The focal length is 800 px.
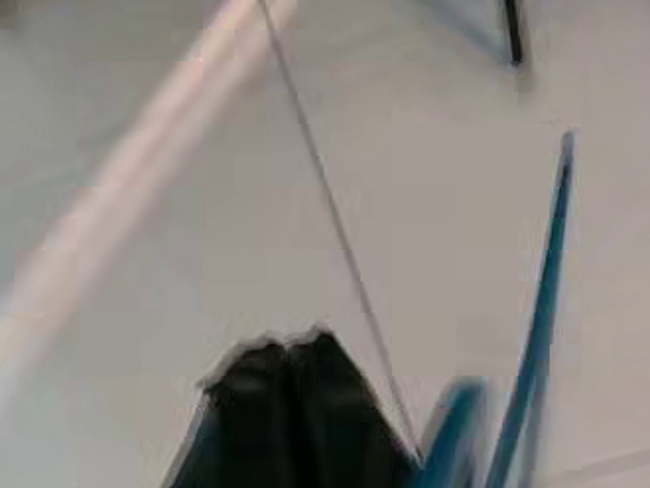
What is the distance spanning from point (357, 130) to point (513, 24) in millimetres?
191

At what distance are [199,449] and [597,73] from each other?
860mm

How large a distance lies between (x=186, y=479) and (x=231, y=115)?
2.896ft

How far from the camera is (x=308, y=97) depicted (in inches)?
36.45

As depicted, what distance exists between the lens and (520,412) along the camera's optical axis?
704mm

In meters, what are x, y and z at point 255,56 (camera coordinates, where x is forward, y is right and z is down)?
(0.972, -0.087, -0.231)

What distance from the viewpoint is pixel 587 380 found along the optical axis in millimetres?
711

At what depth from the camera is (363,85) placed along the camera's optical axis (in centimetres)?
91.6

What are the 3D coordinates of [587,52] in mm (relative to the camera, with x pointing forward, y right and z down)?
(878, 271, -200)

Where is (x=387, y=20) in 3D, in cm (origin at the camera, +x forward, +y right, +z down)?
(95.1, 7.0, -26.1)

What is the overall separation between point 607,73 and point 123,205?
0.541 meters

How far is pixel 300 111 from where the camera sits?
0.919 metres

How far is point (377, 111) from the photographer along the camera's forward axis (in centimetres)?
89.7

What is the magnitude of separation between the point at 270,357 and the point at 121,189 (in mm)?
860

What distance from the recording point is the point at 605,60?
0.870 metres

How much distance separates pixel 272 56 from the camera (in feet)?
3.168

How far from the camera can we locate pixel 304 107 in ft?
3.020
